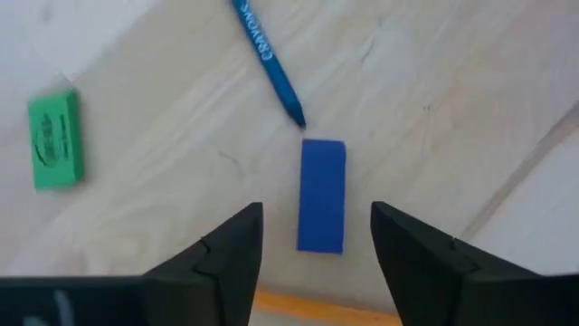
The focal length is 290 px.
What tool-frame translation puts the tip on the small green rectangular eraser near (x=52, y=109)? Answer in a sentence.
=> Move the gripper 120mm left, 34mm up and 37mm forward.
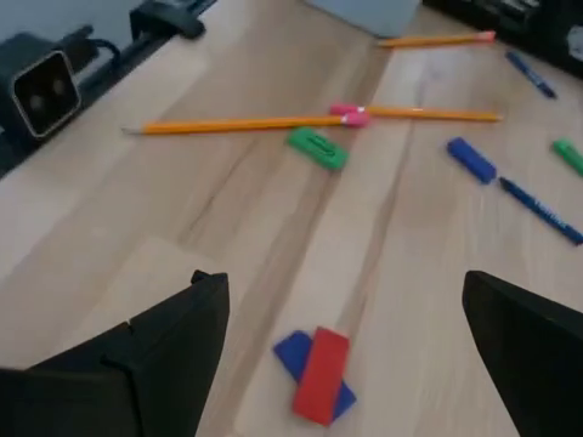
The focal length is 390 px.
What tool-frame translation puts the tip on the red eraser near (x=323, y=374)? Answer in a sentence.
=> Move the gripper 2mm left, 92mm down and 68mm forward.
